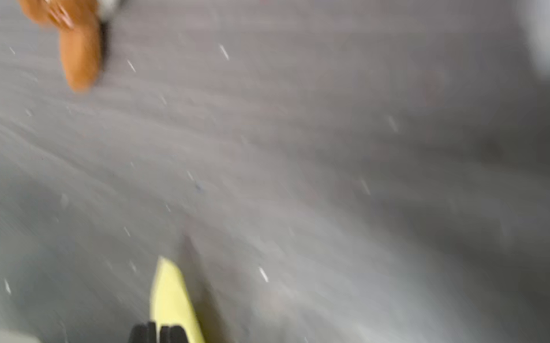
quick check: pixel (310, 259) or pixel (457, 34) closer to cam? pixel (457, 34)
How far does pixel (375, 34) lie from the point of view of this shot (cm)? A rough figure will do. 13
Find which of pixel (504, 89) and pixel (118, 75) lies farther from the camera. pixel (118, 75)
Measure pixel (457, 34) to pixel (399, 279), straight line. (in cm) A rough figure will do. 7
I'd like the distance from the camera to pixel (399, 279). (in cm) A rough figure will do. 13
